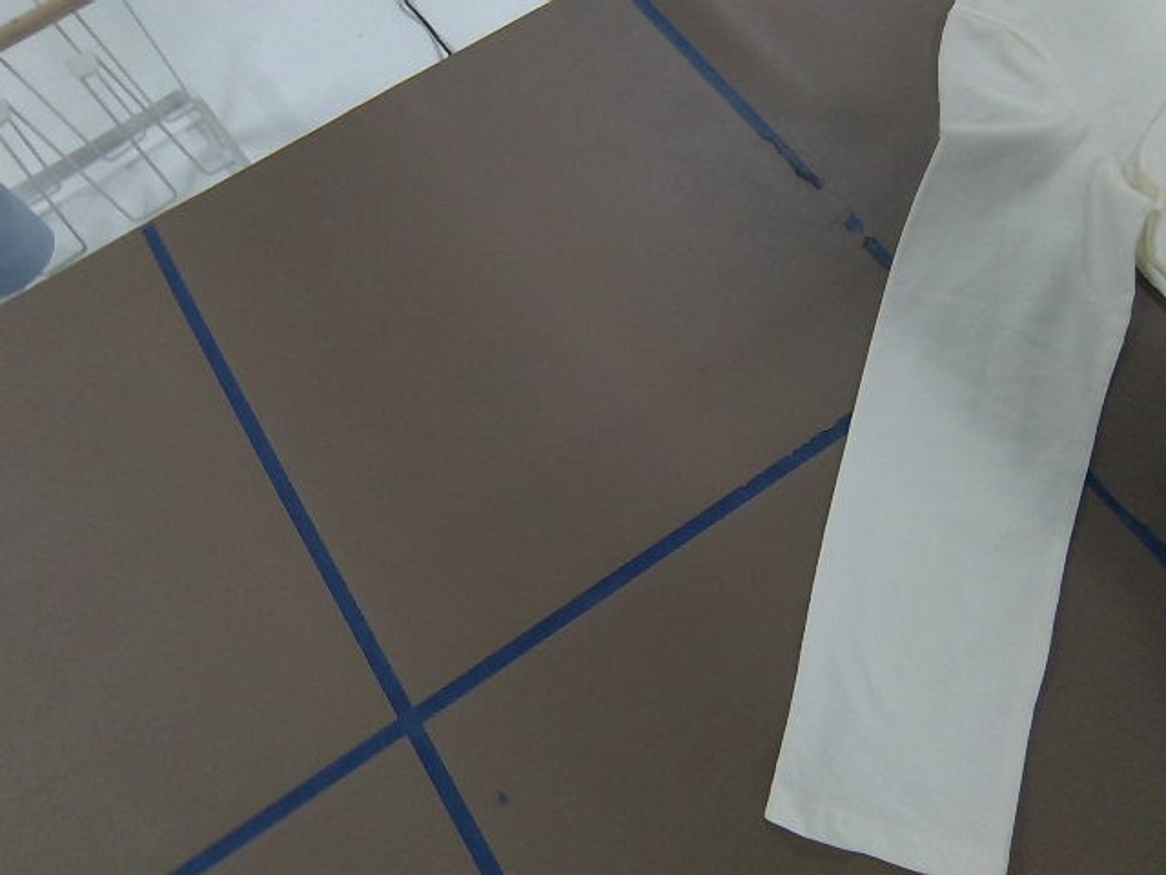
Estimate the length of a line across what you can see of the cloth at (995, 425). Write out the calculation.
Physical size ≈ 13.5 cm
Edges: (860, 393), (1090, 448)
Size in pixels = √((1090 - 860)² + (448 - 393)²) = 236 px
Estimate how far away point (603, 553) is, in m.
0.498
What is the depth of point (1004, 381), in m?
0.517
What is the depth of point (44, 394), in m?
0.564
